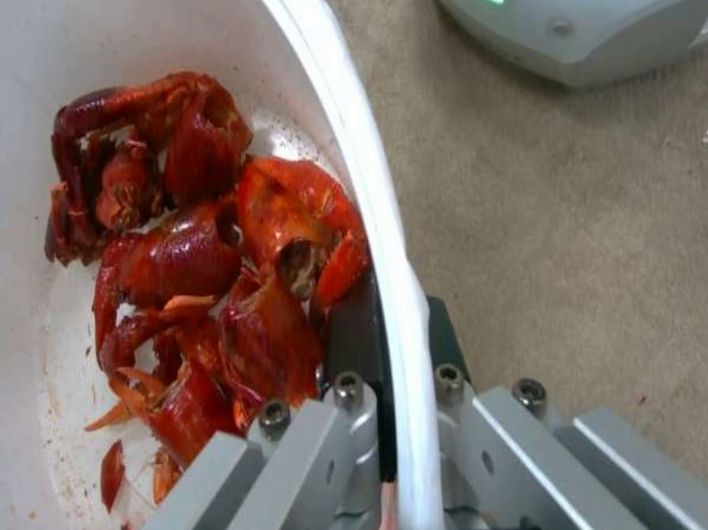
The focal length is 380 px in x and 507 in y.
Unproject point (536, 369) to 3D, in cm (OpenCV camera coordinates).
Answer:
(30.9, 13.2, 64.8)

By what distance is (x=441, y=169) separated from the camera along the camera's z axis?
2.320 feet

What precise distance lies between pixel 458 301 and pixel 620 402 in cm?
27.4

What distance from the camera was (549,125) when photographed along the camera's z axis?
63.9cm

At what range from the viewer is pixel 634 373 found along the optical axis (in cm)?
60.1

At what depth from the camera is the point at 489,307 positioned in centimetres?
67.6

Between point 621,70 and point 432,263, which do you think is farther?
point 432,263

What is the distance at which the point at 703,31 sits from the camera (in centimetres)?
48.2

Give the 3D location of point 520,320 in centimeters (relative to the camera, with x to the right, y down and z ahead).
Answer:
(28.6, 7.2, 65.9)

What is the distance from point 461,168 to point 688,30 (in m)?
0.32

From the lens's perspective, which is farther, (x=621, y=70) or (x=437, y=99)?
(x=437, y=99)

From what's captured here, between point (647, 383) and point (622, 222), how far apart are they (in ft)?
0.63

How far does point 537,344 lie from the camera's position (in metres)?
0.65

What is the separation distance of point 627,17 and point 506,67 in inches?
9.23

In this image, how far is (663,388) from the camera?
589mm

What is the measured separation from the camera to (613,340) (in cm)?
61.0

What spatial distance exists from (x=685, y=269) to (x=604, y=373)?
0.16 meters

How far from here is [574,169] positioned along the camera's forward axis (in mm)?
626

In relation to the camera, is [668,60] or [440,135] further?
[440,135]

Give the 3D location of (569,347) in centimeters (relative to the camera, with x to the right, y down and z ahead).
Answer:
(35.6, 10.2, 63.2)

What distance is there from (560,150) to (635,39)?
171 millimetres
